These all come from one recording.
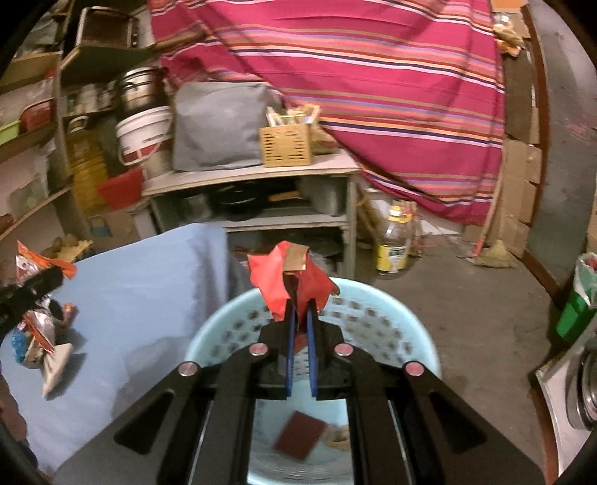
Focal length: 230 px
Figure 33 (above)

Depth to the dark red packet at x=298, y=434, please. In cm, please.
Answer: 29.0cm
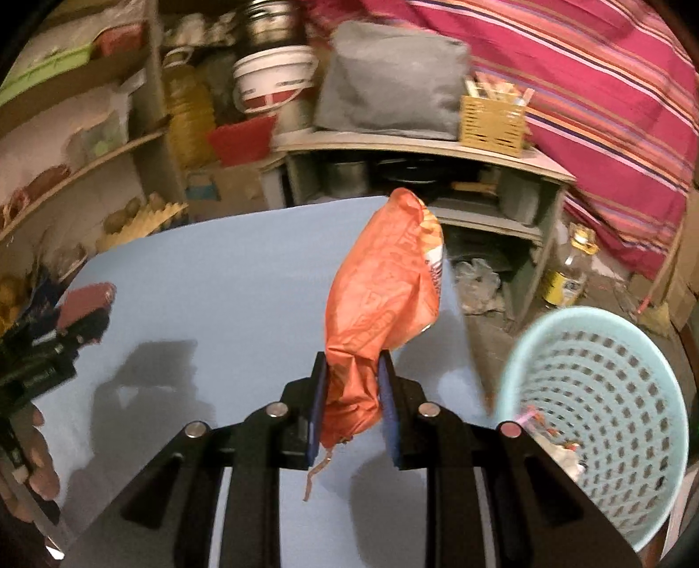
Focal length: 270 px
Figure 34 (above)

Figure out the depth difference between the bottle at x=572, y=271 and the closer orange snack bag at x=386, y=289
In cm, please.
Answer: 60.3cm
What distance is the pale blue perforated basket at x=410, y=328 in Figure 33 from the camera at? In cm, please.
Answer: 22.1cm
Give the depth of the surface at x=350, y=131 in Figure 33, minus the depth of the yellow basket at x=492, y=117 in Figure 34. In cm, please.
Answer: 42.3cm
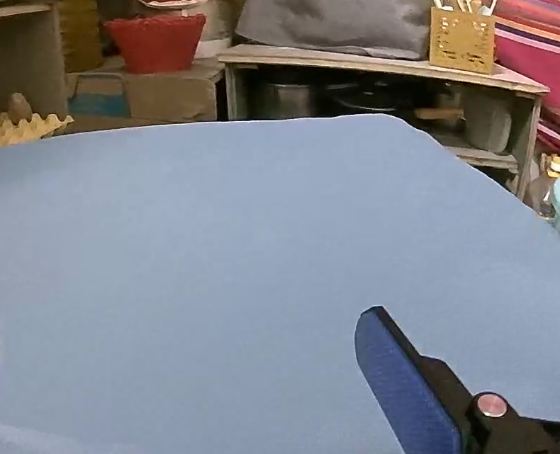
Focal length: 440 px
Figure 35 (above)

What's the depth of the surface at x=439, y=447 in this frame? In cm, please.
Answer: 7.5cm
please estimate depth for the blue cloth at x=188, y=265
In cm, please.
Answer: 33.3cm
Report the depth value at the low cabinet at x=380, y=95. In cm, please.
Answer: 102.7cm
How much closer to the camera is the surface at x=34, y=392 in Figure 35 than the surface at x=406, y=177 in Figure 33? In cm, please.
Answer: 78.8cm
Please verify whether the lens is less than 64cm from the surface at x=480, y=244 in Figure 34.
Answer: No
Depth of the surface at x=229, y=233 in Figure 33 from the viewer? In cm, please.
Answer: 101.1cm
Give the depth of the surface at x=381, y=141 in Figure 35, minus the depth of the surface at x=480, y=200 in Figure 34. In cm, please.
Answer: -14.0cm
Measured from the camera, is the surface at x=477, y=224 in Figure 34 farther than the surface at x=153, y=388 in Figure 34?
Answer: Yes
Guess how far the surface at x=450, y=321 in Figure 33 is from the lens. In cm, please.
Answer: 75.7cm
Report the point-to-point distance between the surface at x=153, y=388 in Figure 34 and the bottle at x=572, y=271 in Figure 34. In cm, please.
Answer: 113.2cm
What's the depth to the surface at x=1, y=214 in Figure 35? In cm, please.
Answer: 38.5cm
